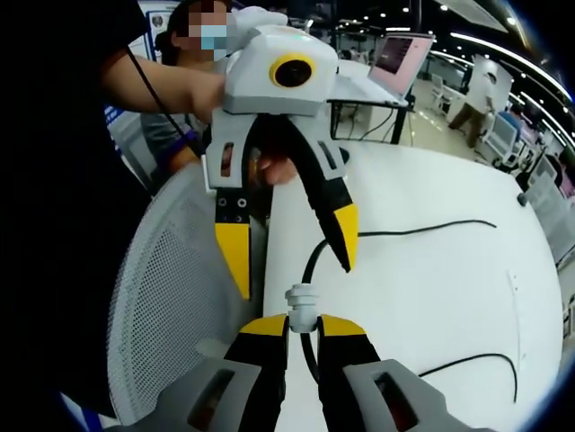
[request] Who is nearer to the camera, point (157, 285) or point (411, 130)? Answer in a sentence.
[reply] That's point (157, 285).
[request] Does the gland located at (300, 308) appear closer to the camera than point (431, 220) in this picture? Write 1 for yes and 0 for no.
[reply] 1
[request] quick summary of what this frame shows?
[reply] A gripper with yellow-tipped fingers holds a small light grey fitting over a white table with black cables, facing a second similar gripper, with a masked person and an office in the background.
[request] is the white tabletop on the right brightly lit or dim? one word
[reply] Bright
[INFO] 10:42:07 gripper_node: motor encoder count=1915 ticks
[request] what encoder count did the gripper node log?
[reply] 1915 ticks
[request] How far does point (274, 78) lie from the point of view of this shot? Tell me briefly.
[reply] About 8.6 cm from the camera.
